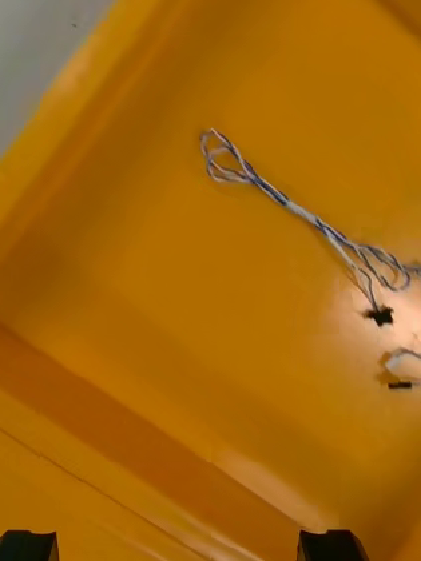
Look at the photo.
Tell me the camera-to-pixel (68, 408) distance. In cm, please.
25.7 cm.
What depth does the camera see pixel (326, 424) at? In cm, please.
32.2 cm.
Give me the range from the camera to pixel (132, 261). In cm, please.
29.1 cm.
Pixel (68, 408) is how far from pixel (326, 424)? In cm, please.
15.7 cm.
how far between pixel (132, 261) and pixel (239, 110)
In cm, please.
10.1 cm.
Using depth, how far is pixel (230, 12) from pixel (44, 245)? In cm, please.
15.9 cm.
